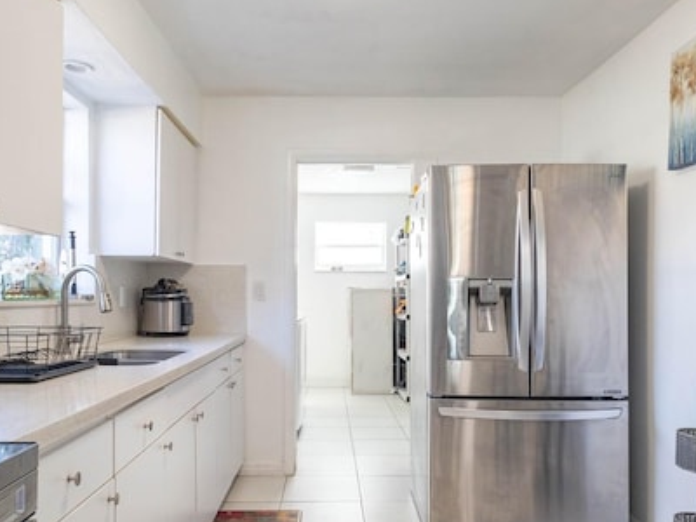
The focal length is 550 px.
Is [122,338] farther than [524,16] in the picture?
Yes

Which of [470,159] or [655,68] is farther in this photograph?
[470,159]

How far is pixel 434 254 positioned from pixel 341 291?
4.60 metres

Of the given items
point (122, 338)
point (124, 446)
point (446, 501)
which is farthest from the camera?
point (122, 338)

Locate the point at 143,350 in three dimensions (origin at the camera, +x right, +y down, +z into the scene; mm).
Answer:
(-915, 406, 2473)

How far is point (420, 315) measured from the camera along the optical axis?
2.83 metres

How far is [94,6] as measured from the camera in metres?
2.01

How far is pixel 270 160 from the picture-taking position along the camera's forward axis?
3.67 m

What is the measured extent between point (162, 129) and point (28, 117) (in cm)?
131

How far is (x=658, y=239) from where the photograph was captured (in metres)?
2.57

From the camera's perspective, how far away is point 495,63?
3.14 metres

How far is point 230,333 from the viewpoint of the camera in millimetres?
3578

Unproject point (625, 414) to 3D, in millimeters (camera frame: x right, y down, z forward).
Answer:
(1284, 715, 2506)

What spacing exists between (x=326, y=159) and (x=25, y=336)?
2162mm

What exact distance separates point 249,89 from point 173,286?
1.33m

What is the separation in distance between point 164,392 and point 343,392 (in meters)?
5.02

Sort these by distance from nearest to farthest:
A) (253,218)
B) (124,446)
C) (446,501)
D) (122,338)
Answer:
(124,446), (446,501), (122,338), (253,218)

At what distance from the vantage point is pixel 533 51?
118 inches

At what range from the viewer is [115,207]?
2.83m

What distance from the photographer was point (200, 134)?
3.67 meters

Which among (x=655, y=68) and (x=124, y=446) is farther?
(x=655, y=68)

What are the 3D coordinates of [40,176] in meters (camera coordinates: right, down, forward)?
(-0.92, -0.25, 1.68)

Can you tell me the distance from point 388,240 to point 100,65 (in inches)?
202
